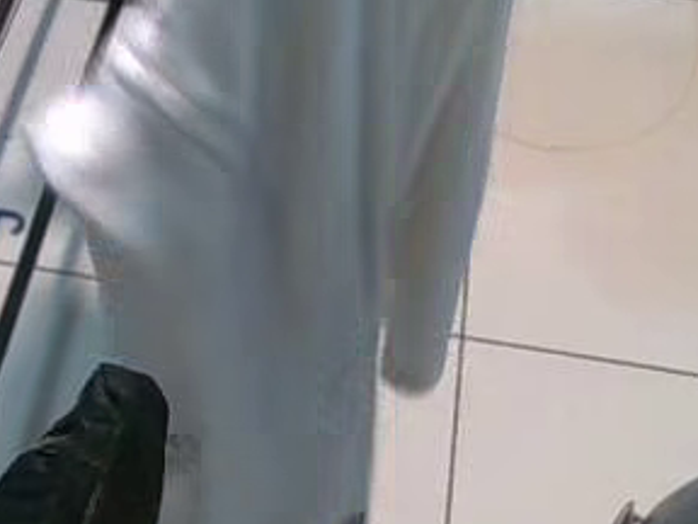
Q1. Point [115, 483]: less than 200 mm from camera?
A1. yep

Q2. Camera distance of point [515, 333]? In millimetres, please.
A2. 1026 mm

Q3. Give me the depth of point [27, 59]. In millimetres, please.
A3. 1124 mm

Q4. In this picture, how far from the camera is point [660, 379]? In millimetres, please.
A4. 1018 mm

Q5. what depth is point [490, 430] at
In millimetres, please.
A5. 964 mm

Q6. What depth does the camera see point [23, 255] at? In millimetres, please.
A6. 880 mm

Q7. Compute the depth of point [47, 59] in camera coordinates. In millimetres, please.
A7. 1128 mm

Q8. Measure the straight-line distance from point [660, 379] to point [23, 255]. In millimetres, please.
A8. 648 mm

